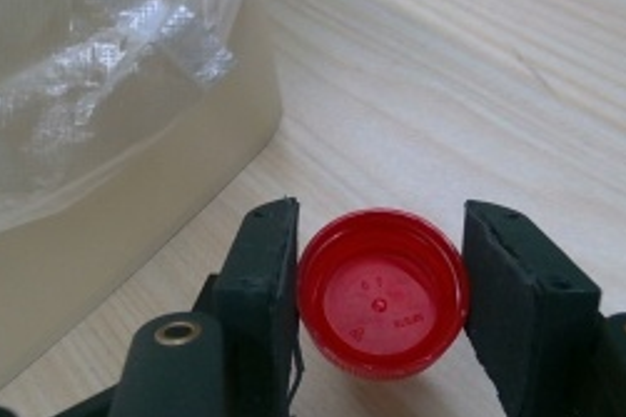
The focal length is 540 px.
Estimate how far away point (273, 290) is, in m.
0.073
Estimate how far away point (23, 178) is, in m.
0.092
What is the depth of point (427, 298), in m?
0.093
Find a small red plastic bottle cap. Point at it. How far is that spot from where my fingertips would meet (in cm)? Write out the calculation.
Where the fingertips would meet: pixel (376, 238), depth ≈ 11.2 cm
Small red plastic bottle cap: pixel (382, 300), depth ≈ 9.3 cm
Forward = object depth - fingertip depth = 9.3 - 11.2 = -1.9 cm
Right of the fingertips ≈ 0.0 cm
Down from the fingertips ≈ 1.0 cm
Distance = √(forward² + right² + down²) = √((-1.9)² + 0.0² + 1.0²) = 2.1 cm
